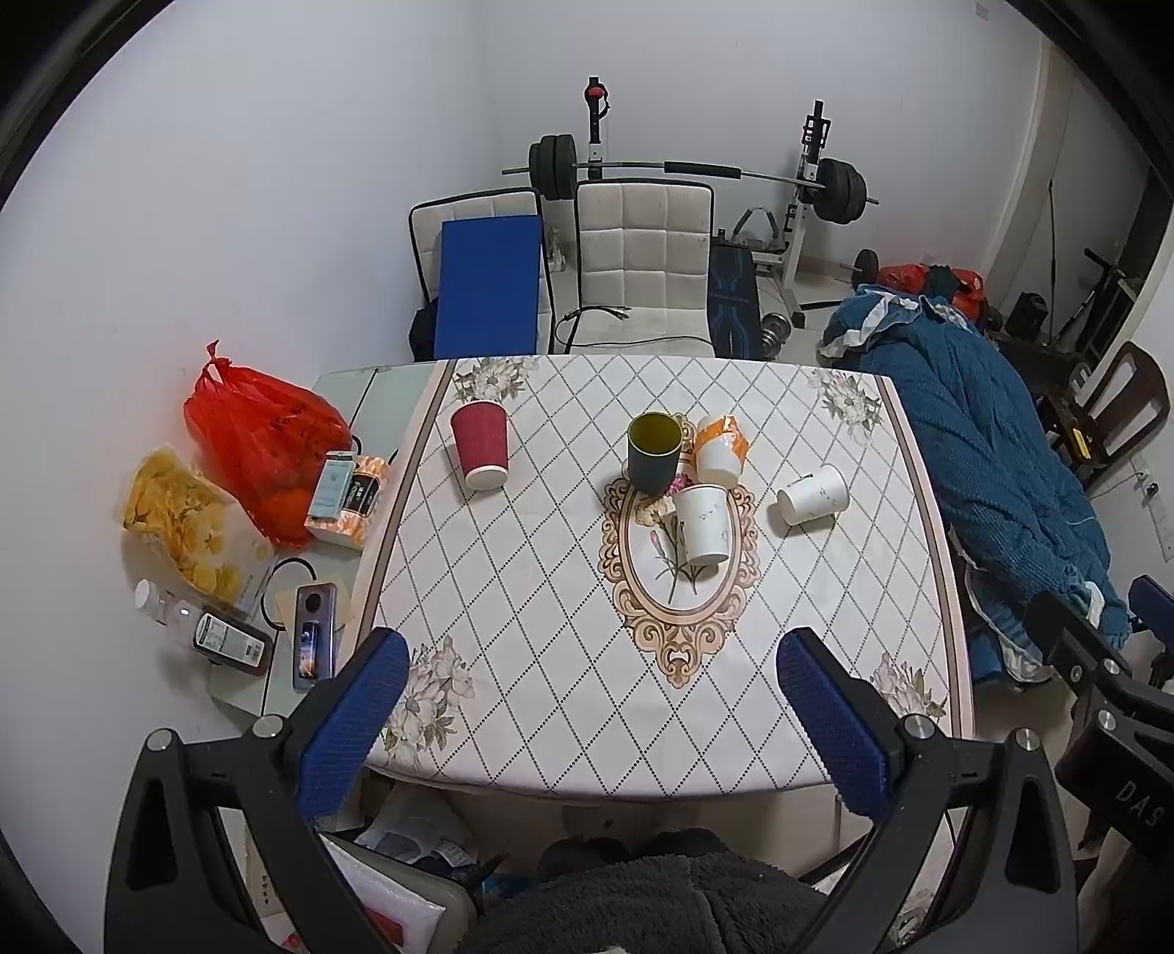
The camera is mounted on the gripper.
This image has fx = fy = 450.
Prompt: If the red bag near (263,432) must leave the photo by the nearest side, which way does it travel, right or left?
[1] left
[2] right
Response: 1

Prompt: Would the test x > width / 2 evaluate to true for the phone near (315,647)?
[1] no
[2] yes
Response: 1

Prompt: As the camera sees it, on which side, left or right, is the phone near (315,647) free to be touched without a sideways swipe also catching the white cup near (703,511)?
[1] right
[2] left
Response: 2

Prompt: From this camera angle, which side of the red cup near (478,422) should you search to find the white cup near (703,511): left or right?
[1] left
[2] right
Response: 2

